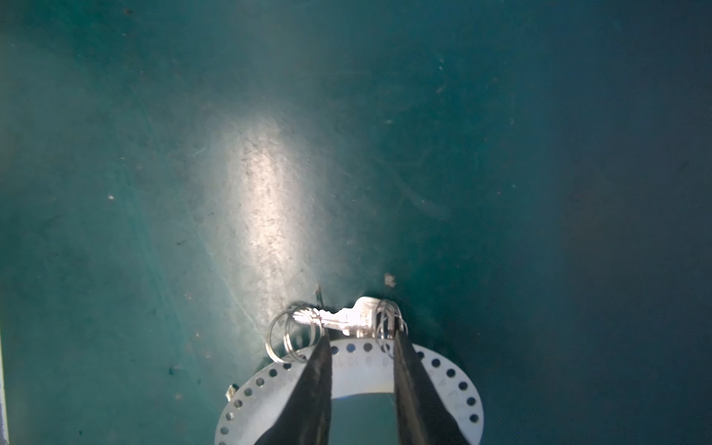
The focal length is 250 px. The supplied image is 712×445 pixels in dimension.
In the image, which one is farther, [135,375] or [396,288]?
[135,375]

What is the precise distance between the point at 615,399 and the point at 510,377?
0.144 feet

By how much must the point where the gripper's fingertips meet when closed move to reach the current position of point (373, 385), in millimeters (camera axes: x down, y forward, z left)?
(32, 29, -8)

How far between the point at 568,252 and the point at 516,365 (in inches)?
2.17

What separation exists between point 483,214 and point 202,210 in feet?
0.492

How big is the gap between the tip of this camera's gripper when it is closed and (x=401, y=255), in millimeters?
47

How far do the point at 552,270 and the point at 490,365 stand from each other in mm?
51

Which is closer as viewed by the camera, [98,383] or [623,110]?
[623,110]

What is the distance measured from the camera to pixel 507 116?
117 mm

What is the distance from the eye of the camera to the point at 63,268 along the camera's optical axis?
0.157 meters

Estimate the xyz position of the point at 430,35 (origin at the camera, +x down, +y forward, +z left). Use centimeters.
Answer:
(-7.9, 12.2, -3.6)

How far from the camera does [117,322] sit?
0.151 m

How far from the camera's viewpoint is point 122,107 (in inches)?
5.87

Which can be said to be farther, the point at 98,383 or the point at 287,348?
the point at 98,383

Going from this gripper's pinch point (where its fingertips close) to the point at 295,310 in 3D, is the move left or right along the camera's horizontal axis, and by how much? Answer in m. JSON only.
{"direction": "left", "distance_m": 0.033}

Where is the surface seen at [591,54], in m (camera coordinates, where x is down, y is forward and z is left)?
(-0.064, 0.112, -0.106)

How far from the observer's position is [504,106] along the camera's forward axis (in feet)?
0.385

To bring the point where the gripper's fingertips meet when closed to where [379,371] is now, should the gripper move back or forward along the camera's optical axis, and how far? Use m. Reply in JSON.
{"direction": "forward", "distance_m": 0.028}

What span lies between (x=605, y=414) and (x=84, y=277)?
0.942 ft

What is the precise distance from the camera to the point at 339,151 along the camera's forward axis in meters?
0.129

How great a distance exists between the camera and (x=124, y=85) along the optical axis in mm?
149

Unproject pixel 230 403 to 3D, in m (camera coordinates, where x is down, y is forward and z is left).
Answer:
(0.098, 0.134, 0.068)

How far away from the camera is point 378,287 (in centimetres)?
12.7

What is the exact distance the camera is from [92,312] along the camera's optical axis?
154 mm

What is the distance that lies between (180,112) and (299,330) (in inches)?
5.22
